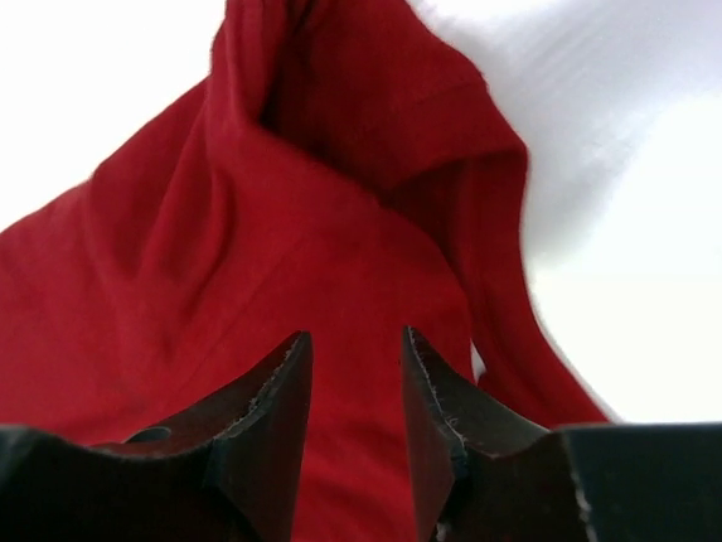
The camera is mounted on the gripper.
<question>What's the depth of pixel (74, 179) in this frame? (in centimeters)</question>
<answer>21.0</answer>
<question>Checking: how far is pixel (444, 308) from my camera right now? (in centimeters)</question>
<answer>18.1</answer>
<question>Can you tell how far pixel (508, 436) is from the camera? (in centimeters)</question>
<answer>7.1</answer>
<question>Need depth of pixel (253, 90) from the camera. (in centimeters)</question>
<answer>15.9</answer>
<question>What's the camera depth reading for pixel (398, 526)? (in centimeters)</question>
<answer>21.3</answer>
<question>Compared with pixel (505, 351), is pixel (363, 4) farther from the camera? Write 1 for yes and 0 for no.</question>
<answer>0</answer>
